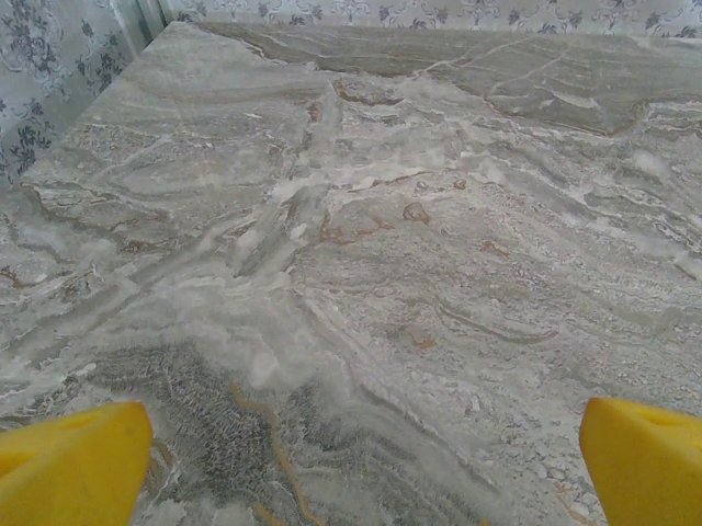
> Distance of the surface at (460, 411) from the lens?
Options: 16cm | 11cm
16cm
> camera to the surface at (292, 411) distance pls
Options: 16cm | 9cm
16cm
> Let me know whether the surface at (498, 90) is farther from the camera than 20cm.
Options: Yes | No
Yes
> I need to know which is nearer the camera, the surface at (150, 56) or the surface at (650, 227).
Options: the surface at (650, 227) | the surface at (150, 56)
the surface at (650, 227)
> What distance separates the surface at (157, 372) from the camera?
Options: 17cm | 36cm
17cm
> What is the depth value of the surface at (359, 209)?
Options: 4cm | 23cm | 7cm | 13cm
23cm
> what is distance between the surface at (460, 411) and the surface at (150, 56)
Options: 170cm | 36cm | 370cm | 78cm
36cm
